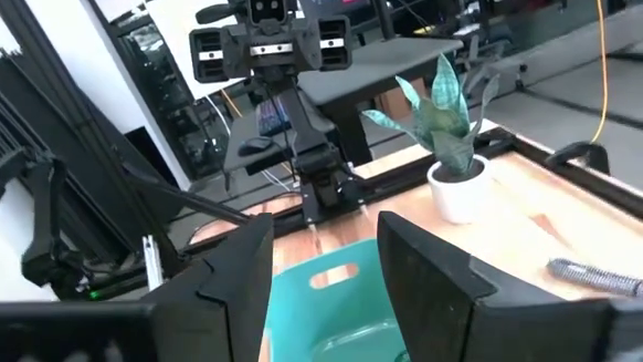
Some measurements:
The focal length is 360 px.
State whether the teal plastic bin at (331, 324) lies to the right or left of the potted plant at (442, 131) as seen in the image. left
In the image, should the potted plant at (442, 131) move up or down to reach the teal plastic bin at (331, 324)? down
